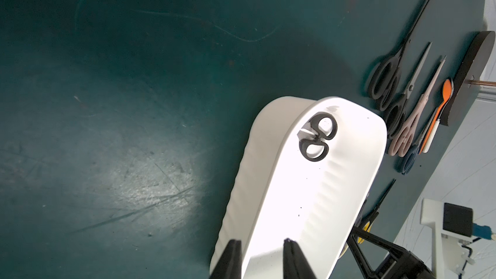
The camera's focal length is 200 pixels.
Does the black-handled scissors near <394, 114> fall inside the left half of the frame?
no
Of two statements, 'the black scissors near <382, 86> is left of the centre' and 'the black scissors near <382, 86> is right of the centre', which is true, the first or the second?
the second
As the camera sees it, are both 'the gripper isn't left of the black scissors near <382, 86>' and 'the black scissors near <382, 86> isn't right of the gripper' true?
no
